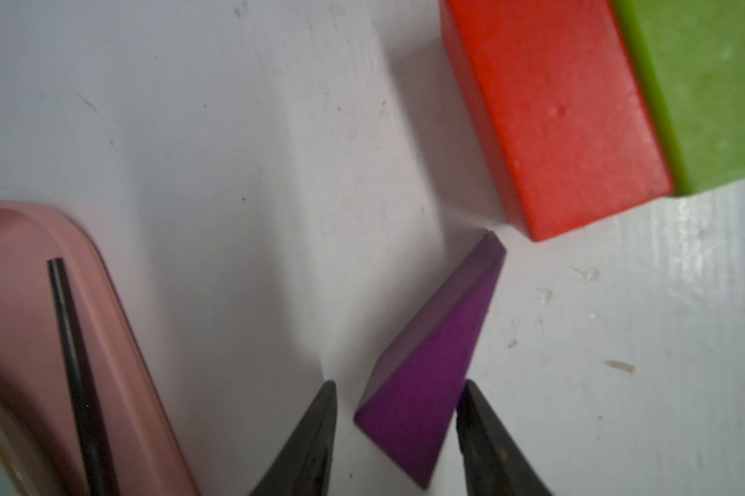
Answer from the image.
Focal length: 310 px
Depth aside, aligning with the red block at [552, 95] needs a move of 3.2 cm right and 8.1 cm up.
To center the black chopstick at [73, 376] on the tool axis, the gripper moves 13.4 cm left and 2.4 cm down.
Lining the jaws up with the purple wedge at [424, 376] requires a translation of 0.7 cm right and 2.1 cm up.
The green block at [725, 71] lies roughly 10.5 cm from the fingertips.
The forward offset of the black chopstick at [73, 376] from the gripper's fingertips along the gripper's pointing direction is 2.3 cm.
